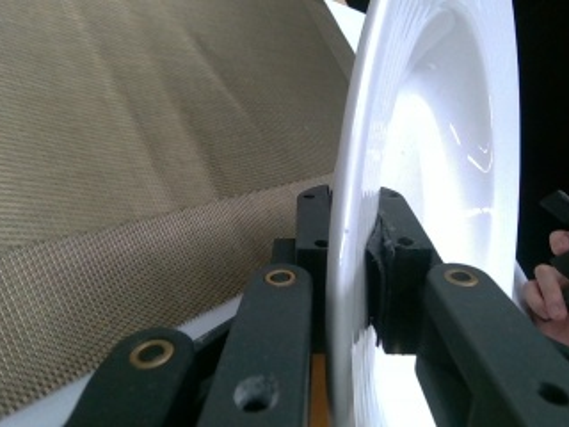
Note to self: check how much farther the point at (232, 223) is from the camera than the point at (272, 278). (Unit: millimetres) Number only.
134
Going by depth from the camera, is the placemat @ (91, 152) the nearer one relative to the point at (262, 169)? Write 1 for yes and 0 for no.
1
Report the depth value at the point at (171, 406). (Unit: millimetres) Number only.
51
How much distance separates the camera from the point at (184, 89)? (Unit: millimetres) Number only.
231
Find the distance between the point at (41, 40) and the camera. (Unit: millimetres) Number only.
184
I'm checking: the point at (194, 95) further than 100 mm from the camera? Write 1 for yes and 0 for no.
1
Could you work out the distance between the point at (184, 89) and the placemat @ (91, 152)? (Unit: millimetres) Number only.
77
